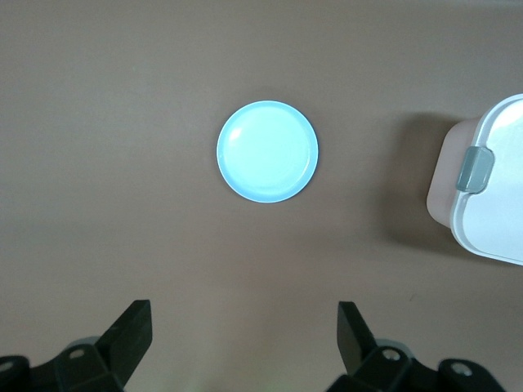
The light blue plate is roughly 185 millimetres across.
